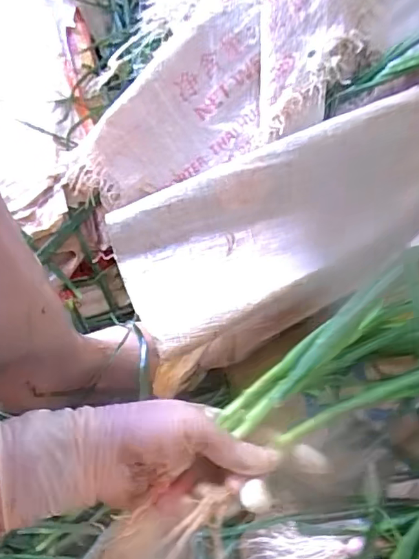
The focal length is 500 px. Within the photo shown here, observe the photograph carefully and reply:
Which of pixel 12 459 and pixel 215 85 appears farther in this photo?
pixel 215 85

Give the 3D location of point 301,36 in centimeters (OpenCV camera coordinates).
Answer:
(10.2, -26.7, 62.4)

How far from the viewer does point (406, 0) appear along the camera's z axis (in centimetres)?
70.7

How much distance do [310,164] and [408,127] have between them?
12.6cm

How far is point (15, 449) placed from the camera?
0.276m

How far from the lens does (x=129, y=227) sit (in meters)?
0.562

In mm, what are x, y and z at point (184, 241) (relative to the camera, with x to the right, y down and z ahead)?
(-29, -40, 582)

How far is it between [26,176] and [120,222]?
151 millimetres

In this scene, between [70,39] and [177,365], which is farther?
[70,39]

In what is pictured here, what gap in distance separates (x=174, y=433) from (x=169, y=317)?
0.909 ft

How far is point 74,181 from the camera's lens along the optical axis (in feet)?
1.978

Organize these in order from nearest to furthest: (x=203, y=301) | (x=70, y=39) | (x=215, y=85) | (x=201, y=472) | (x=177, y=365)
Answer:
(x=201, y=472) < (x=177, y=365) < (x=203, y=301) < (x=215, y=85) < (x=70, y=39)

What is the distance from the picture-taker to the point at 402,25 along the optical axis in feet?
2.259

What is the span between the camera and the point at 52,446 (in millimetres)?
283

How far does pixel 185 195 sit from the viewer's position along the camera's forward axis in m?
0.577

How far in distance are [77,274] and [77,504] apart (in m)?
0.362

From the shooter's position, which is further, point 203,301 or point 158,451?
point 203,301

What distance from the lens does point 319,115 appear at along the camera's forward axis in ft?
2.053

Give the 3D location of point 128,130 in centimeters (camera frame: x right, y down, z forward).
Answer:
(-9.4, -16.5, 60.5)

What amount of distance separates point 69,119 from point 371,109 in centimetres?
35.3

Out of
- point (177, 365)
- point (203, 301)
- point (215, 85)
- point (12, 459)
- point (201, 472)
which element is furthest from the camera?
point (215, 85)

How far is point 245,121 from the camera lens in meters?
0.632

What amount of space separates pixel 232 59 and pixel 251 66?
23 mm
